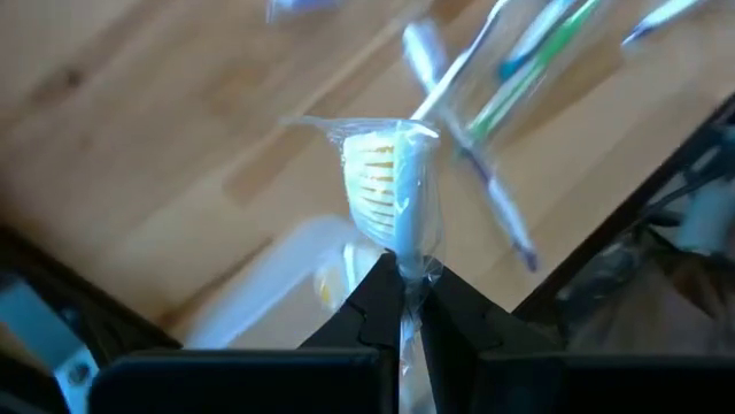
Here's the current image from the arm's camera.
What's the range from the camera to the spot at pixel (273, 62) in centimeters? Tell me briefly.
19.6 centimeters or so.

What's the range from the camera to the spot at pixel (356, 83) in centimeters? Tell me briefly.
21.5 centimeters or so.

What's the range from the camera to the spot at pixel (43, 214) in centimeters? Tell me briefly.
18.0 centimeters or so.

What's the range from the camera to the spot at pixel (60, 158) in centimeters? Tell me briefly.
17.6 centimeters or so.

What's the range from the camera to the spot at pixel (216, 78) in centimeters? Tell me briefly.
18.9 centimeters or so.

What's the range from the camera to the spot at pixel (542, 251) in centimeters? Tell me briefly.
30.7 centimeters or so.

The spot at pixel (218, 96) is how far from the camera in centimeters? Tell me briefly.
About 19.2 centimeters from the camera.

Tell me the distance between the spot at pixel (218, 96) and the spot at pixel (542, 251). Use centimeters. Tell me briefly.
~26.6 centimeters

